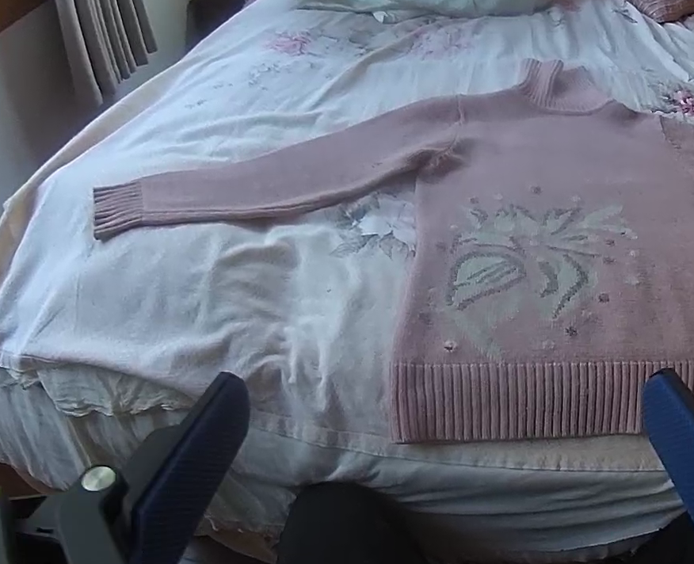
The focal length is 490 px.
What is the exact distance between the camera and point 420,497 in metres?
0.480

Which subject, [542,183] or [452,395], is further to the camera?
[542,183]

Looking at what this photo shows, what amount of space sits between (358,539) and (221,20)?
2019mm

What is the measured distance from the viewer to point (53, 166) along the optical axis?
0.681 m

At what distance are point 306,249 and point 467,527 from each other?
1.238 feet

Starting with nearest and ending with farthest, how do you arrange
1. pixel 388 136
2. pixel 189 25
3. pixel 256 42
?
pixel 388 136 < pixel 256 42 < pixel 189 25

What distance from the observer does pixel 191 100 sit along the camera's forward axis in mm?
801

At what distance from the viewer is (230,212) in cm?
60.4

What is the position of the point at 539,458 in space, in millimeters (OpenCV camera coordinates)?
(184, 181, 435)

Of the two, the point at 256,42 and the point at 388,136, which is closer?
the point at 388,136

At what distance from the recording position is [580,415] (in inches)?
16.95

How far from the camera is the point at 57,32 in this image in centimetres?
110.7

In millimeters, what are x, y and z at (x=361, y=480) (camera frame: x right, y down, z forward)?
(8, 208, 482)

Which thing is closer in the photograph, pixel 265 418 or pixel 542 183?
pixel 265 418

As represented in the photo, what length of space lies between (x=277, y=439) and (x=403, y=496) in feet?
0.475

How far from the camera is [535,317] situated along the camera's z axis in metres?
0.478

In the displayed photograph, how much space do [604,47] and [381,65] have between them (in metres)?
0.537

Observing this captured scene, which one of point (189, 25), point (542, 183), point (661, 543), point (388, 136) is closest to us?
point (661, 543)

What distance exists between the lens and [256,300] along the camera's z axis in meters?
0.532

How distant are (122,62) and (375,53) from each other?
935 millimetres

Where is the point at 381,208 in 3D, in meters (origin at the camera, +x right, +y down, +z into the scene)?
(0.044, -0.094, 0.617)

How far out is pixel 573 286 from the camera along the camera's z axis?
494 mm

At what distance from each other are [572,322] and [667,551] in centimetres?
29.9
